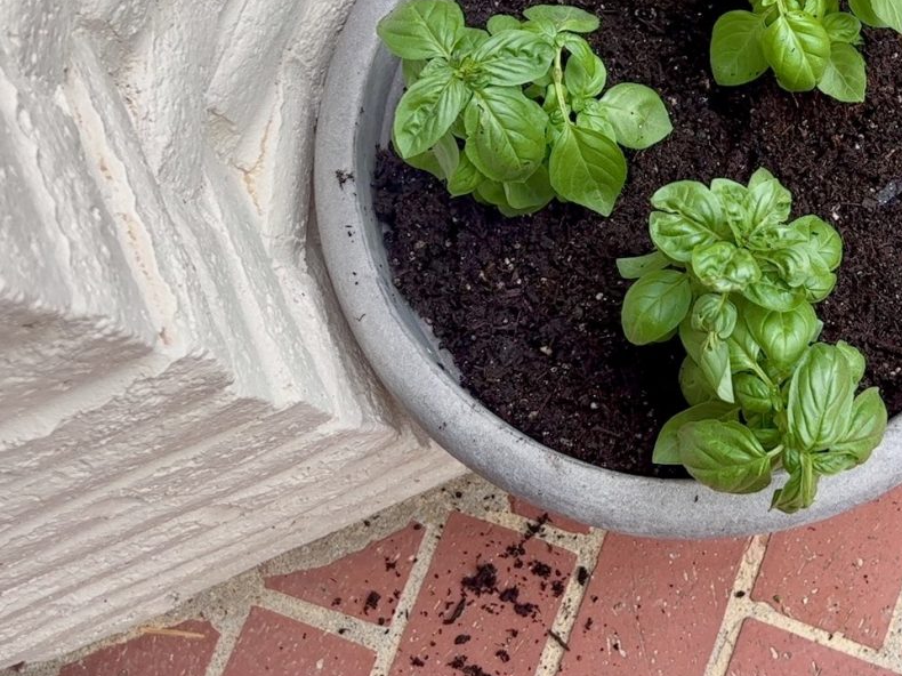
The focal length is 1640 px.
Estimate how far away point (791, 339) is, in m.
0.838
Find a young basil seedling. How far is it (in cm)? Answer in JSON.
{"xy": [750, 339], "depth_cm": 84.5}
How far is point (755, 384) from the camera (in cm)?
84.6
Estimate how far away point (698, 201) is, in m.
0.838
